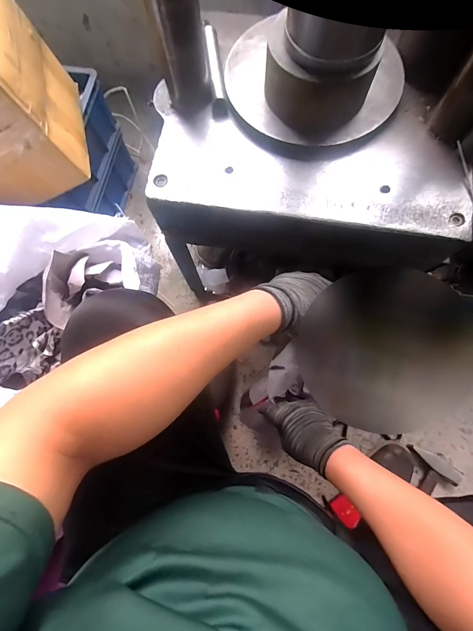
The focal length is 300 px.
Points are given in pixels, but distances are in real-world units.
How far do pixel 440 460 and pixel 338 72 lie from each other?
812 millimetres

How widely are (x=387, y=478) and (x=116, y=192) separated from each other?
0.913 m

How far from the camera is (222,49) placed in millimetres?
489

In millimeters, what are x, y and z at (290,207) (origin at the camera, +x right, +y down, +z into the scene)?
(76, -152, 424)

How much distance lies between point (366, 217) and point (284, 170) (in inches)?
5.37

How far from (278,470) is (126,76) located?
1338 mm

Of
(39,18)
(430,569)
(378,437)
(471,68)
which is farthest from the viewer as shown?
(39,18)

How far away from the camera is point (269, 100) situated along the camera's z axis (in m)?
0.436

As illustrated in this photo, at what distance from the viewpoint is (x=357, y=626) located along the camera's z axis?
241mm

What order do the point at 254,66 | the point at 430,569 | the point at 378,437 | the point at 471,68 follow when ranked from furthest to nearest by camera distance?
the point at 378,437 > the point at 254,66 > the point at 471,68 > the point at 430,569

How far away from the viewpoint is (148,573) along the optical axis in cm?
24.3

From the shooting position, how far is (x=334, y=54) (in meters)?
0.367

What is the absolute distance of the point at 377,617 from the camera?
261 millimetres

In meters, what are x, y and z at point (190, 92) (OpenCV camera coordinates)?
(-0.068, -0.332, 0.447)

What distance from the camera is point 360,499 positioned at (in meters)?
0.383

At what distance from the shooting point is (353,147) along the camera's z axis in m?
0.445

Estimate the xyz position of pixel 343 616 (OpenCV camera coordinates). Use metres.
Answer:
(0.086, 0.240, 0.240)

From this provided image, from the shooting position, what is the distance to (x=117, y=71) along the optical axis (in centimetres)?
102.3

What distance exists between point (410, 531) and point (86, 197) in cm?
88.3

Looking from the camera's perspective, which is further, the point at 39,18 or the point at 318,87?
the point at 39,18

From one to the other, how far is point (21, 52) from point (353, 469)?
83.4 centimetres

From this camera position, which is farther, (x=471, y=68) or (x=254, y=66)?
(x=254, y=66)

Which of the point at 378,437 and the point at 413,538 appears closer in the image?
the point at 413,538
